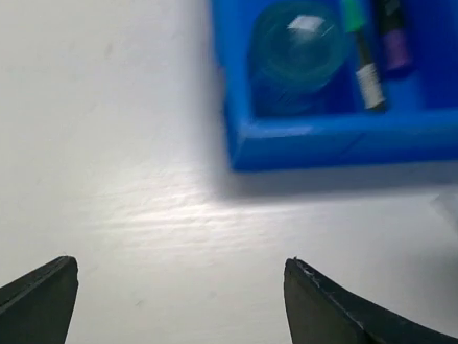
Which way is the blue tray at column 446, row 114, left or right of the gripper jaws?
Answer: Right, as far as I can tell.
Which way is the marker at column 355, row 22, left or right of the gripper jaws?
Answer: Right, as far as I can tell.
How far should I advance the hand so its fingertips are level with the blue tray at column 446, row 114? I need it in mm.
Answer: About 126 mm, forward only.
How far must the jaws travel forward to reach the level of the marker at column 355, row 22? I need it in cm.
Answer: The marker at column 355, row 22 is 25.7 cm ahead.
